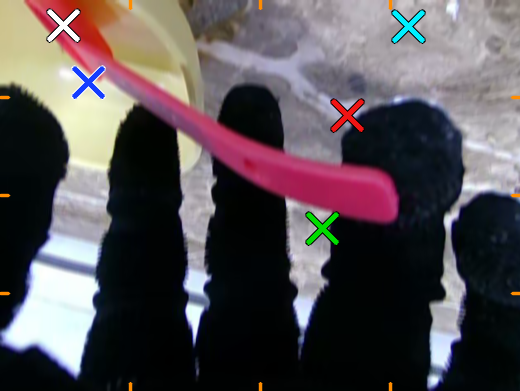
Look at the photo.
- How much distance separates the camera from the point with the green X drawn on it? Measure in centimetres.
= 27.7
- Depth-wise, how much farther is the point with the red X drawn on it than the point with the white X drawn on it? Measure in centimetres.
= 5.7
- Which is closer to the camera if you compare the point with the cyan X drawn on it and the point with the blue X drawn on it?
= point with the cyan X drawn on it
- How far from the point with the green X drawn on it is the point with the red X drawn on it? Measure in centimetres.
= 10.6
